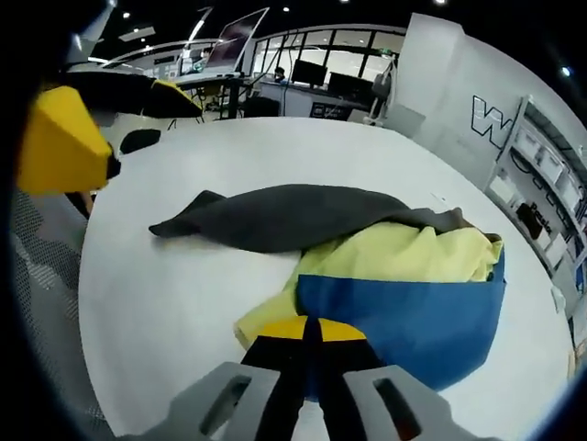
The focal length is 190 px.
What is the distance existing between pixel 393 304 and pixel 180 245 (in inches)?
6.90

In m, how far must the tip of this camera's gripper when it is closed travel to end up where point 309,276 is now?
0.026

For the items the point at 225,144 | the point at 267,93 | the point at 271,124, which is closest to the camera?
the point at 225,144

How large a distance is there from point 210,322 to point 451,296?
193 millimetres

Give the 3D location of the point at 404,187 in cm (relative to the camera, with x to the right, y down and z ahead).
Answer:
(18.7, -7.9, 32.0)

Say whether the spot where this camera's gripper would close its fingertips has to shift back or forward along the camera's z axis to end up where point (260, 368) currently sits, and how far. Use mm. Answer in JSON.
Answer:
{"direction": "back", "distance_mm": 71}

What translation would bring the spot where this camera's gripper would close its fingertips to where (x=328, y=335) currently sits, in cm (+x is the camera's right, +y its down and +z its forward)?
(0.1, -0.5, -4.4)

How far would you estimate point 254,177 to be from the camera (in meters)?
0.236

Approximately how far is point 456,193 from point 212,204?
57.5 centimetres

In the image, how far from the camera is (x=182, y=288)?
11.7cm

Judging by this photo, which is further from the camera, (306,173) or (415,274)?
(306,173)

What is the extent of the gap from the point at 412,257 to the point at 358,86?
3.519 metres

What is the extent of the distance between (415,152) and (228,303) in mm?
755

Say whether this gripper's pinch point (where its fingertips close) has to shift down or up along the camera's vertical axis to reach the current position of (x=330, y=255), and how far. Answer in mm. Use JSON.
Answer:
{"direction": "up", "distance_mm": 37}

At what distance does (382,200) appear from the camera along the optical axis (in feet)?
0.740

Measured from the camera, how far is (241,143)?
313mm

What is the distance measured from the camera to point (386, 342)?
112mm

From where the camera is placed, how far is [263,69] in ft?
13.967

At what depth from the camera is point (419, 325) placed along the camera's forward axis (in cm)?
11.6

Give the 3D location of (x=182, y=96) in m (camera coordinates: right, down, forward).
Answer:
(-0.082, -0.090, 0.087)

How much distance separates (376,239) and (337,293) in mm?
54

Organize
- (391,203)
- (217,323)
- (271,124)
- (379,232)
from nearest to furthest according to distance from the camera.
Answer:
(217,323)
(379,232)
(391,203)
(271,124)

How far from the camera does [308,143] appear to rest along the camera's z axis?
1.205ft

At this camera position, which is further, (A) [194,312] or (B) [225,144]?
(B) [225,144]

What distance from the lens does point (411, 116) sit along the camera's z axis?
5.328 ft

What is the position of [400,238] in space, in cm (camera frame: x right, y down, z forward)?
(8.0, 0.7, 14.7)
